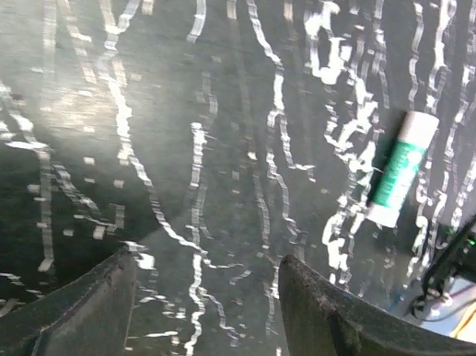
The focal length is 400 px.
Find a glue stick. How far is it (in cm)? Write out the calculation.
Pixel: (420, 125)
Endpoints: (379, 224), (425, 113)
Size in the image = √((425 - 379)² + (224 - 113)²) = 120 px
Real size ≈ 8.3 cm
Depth = focal length · real size / size in the image = 400 · 8.3 / 120 = 27.7 cm
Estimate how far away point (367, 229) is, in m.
0.312
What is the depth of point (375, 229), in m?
0.322
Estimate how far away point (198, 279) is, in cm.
19.3
